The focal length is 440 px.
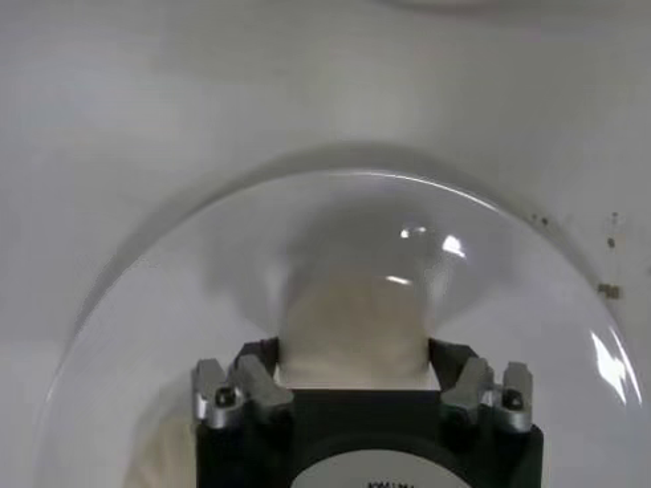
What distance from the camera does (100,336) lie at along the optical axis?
21.1 cm

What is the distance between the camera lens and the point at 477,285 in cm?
23.9

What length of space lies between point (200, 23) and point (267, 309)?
171 millimetres

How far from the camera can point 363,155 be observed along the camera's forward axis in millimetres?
255

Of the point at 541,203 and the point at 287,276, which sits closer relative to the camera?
the point at 287,276

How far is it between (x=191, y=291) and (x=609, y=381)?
230 millimetres

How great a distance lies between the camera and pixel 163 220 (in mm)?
245

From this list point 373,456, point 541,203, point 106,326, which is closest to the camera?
point 373,456

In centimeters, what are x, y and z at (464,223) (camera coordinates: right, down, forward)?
(7.5, -1.1, 23.2)

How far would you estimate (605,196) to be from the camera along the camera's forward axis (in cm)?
26.3

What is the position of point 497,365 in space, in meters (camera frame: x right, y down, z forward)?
(0.097, 0.068, 0.241)

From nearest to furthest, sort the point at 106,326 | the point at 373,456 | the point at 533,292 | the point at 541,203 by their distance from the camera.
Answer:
the point at 373,456 < the point at 106,326 < the point at 533,292 < the point at 541,203

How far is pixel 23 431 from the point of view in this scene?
0.23m

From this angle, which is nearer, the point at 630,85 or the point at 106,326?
the point at 106,326

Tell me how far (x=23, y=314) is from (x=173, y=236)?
99 mm

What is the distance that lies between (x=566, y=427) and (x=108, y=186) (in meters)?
0.29

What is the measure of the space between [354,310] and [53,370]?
0.17 metres

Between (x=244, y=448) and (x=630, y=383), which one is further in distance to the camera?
(x=630, y=383)

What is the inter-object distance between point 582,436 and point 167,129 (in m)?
0.29

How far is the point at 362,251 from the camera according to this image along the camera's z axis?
23.6 cm

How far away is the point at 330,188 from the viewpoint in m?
0.23

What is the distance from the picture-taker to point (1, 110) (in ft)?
0.80

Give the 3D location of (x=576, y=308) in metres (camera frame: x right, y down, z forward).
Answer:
(0.136, 0.035, 0.232)
